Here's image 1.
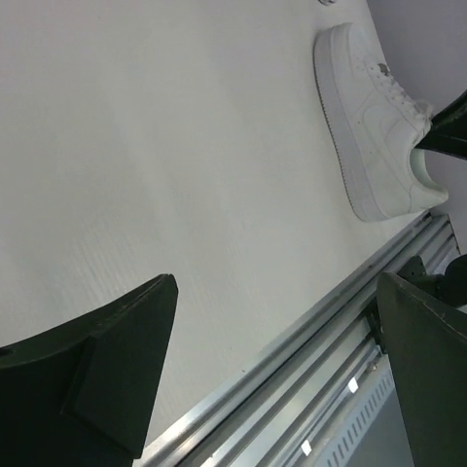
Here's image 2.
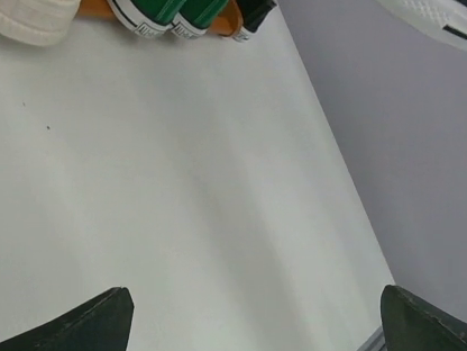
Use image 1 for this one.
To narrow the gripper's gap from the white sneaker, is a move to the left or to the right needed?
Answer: Right.
